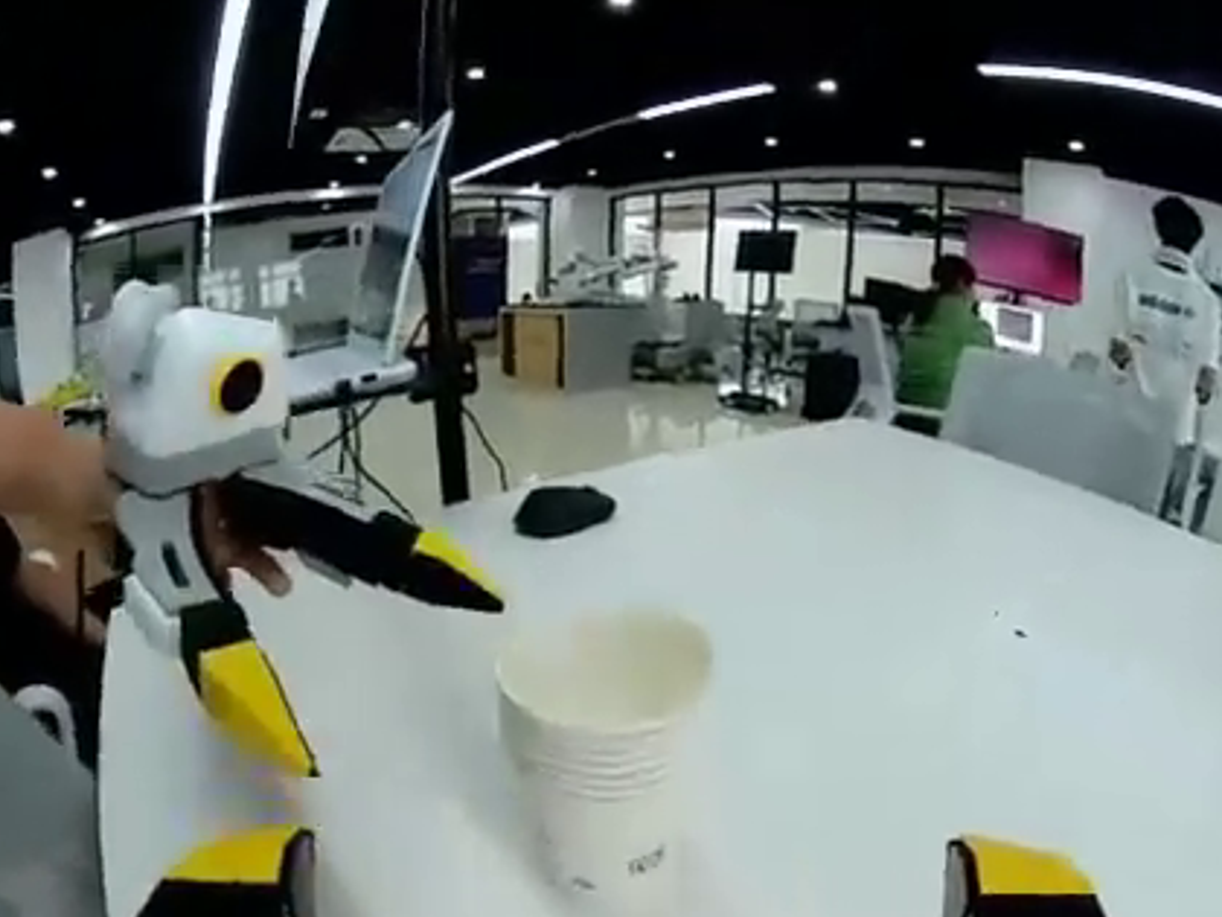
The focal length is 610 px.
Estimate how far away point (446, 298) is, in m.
0.633
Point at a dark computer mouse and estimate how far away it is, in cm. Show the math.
Location: (548, 513)
Edges: (519, 512), (612, 512)
Apparent size = 612 - 519 = 93 px
Real size ≈ 8.9 cm
Depth = focal length * real size / apparent size = 610 * 8.9 / 93 = 58.4 cm
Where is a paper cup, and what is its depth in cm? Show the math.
Location: (618, 685)
Edges: (500, 732), (672, 764)
Apparent size = sqrt((672 - 500)^2 + (764 - 732)^2) = 175 px
Real size ≈ 5.6 cm
Depth = focal length * real size / apparent size = 610 * 5.6 / 175 = 19.5 cm
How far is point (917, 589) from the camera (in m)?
0.488
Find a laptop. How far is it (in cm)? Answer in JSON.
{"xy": [368, 365], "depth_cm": 52.3}
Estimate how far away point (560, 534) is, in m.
0.565
